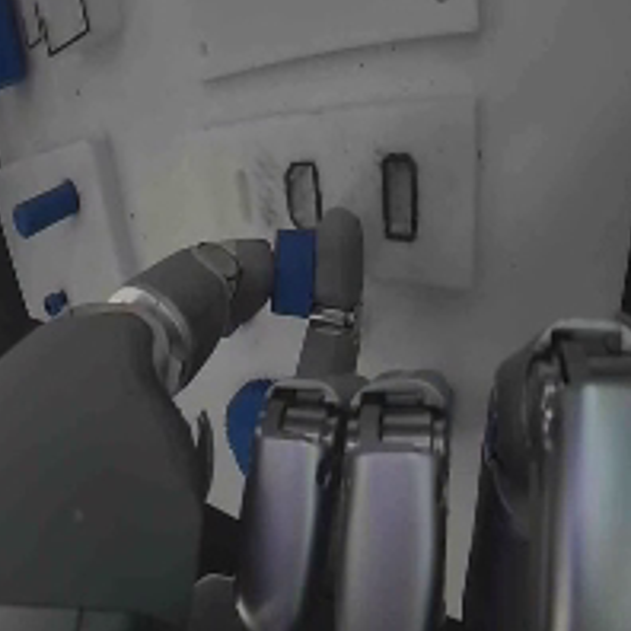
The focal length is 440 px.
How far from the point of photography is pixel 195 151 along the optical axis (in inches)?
6.83

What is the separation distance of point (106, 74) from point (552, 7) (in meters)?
0.197

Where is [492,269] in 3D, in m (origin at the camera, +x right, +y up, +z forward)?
(0.062, 0.013, 0.147)

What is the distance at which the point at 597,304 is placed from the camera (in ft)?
0.434

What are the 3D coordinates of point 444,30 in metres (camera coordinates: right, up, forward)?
(0.041, 0.067, 0.118)

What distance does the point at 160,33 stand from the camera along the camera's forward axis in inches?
6.60

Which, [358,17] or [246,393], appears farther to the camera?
[246,393]

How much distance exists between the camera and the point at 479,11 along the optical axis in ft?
0.383

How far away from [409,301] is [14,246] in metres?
0.292

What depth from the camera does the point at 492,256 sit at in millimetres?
145

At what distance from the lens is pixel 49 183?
0.225 meters

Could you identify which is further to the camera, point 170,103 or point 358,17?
point 170,103

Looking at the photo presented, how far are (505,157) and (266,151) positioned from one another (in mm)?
86

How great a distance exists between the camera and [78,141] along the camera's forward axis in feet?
0.662

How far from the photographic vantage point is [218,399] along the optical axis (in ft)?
0.782

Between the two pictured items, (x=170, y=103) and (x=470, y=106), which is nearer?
(x=470, y=106)

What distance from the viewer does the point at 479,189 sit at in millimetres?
139

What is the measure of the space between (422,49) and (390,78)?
0.014m

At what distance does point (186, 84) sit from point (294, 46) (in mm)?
60

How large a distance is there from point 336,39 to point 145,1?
9.7cm

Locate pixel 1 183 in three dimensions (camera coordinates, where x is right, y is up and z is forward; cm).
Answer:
(-22.8, 8.3, 25.5)
